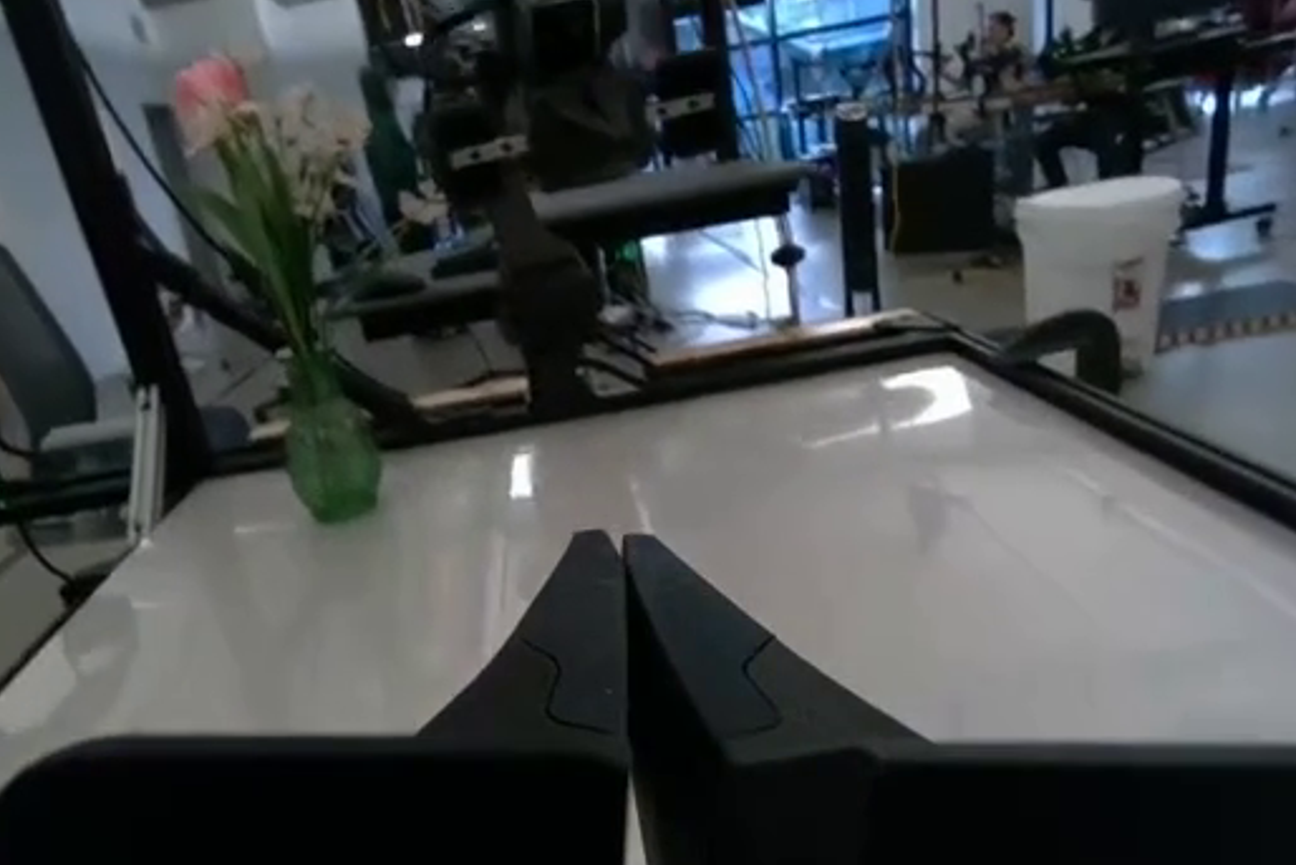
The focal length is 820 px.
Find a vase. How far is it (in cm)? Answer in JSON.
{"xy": [336, 462], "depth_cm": 62.4}
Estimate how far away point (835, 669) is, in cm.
37.4
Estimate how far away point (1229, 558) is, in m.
0.396
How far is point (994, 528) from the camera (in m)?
0.458
